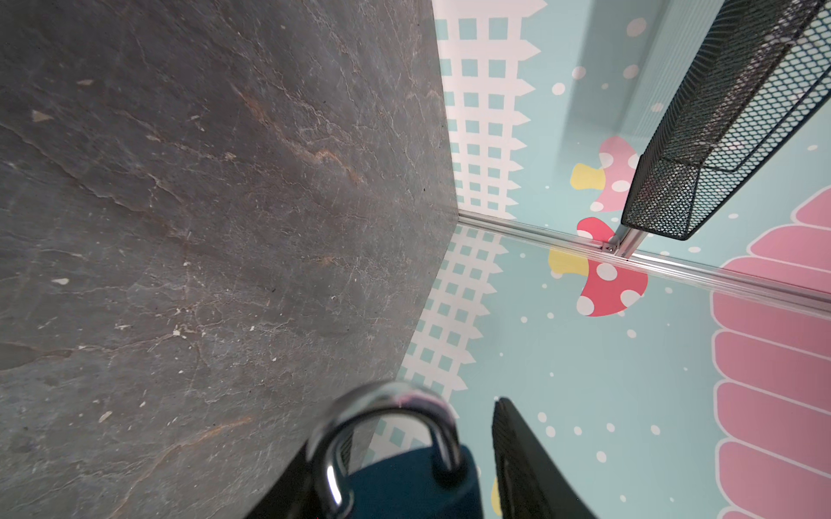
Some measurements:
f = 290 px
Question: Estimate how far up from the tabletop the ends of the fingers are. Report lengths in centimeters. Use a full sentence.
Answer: The tool tip's height over the tabletop is 19.9cm.

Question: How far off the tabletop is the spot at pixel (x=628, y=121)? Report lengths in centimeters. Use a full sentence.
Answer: The spot at pixel (x=628, y=121) is 31.5cm above the tabletop.

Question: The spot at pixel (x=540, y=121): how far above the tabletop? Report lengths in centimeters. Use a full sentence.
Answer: Measured up from the tabletop, the spot at pixel (x=540, y=121) is at 17.3cm.

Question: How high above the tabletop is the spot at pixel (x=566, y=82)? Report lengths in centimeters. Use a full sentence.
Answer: The spot at pixel (x=566, y=82) is 20.4cm above the tabletop.

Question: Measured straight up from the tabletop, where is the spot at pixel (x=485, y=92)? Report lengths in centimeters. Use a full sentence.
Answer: The spot at pixel (x=485, y=92) is 6.5cm above the tabletop.

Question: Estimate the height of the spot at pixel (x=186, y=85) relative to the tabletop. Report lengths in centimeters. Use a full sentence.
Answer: Measured up from the tabletop, the spot at pixel (x=186, y=85) is at 0.0cm.

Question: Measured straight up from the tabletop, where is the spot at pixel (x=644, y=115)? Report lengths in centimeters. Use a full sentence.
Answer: Measured up from the tabletop, the spot at pixel (x=644, y=115) is at 33.4cm.

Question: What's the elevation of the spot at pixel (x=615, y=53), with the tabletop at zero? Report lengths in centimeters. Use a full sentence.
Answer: Measured up from the tabletop, the spot at pixel (x=615, y=53) is at 26.1cm.

